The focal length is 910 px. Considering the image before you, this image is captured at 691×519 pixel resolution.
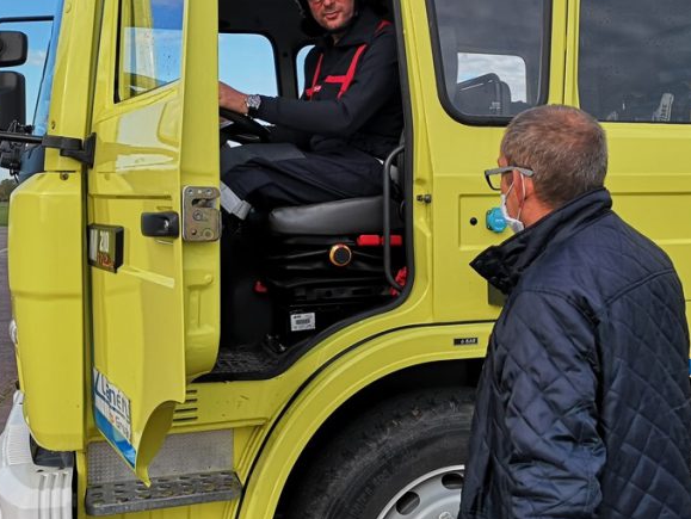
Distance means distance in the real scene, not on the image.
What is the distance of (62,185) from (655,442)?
183 cm

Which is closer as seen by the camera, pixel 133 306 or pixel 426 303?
pixel 133 306

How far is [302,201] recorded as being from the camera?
3.17 metres

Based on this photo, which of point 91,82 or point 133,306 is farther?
point 91,82

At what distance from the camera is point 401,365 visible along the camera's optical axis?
2956mm

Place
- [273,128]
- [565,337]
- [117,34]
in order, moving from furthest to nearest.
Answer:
[273,128]
[117,34]
[565,337]

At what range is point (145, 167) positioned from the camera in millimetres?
2414

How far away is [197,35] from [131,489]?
55.2 inches

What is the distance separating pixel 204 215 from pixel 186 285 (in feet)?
0.59

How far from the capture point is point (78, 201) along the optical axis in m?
2.74

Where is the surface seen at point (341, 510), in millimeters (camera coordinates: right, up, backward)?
(-7, -802, -2953)

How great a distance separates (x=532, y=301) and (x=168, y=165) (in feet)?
3.21

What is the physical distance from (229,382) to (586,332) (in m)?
1.39

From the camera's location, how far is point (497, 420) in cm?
188

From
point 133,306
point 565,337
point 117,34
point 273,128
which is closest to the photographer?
point 565,337

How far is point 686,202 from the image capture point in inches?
124

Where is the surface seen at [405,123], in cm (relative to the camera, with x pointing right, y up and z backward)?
(20, 45, -300)

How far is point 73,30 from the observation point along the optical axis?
2949 mm

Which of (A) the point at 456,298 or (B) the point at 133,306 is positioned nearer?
(B) the point at 133,306

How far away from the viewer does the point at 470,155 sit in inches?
118

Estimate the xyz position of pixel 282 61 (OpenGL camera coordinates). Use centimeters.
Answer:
(-32, 100, -462)

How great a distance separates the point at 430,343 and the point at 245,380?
0.60m

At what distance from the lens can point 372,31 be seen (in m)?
3.26
